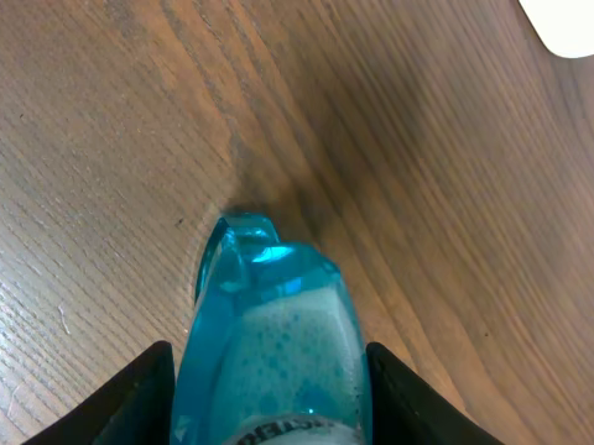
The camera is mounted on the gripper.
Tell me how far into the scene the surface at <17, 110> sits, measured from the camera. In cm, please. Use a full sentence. In camera coordinates, the surface at <17, 110> has a depth of 15.7cm.
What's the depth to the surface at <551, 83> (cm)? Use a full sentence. The z-distance from the camera to the surface at <551, 83> is 26.8cm.
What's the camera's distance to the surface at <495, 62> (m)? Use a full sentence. The surface at <495, 62> has a depth from the camera of 0.249m.
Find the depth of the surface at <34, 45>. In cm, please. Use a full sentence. The range from the camera to the surface at <34, 45> is 15.7cm.
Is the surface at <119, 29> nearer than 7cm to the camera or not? Nope.
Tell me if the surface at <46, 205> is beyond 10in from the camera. Nope.
